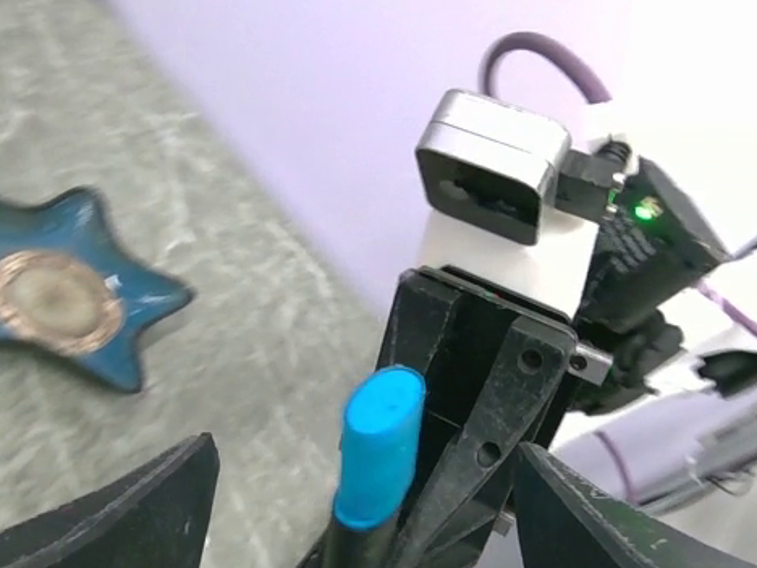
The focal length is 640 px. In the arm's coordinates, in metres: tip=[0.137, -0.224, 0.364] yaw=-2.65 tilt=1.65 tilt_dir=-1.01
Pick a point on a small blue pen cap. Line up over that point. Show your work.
Small blue pen cap: at (384, 408)
Going straight down, the gripper lands at: (365, 454)
Error right in the picture ≈ -0.003 m
Error up in the picture ≈ 0.007 m
Picture right, in the arm's axes = (cos(yaw), sin(yaw)) = (cos(-2.65), sin(-2.65)) = (-0.882, -0.472)
Picture up, in the arm's axes = (-sin(yaw), cos(yaw)) = (0.472, -0.882)
Move = error right × picture right + error up × picture up = -0.003 × (-0.882, -0.472) + 0.007 × (0.472, -0.882) = (0.006, -0.005) m
New position = tip + move = (0.137, -0.224) + (0.006, -0.005) = (0.143, -0.229) m
Length of the move = √(0.006² + (-0.005)²) = 0.008 m
Lined up to begin with (within 0.02 m)? 0.008 < 0.02, so yes
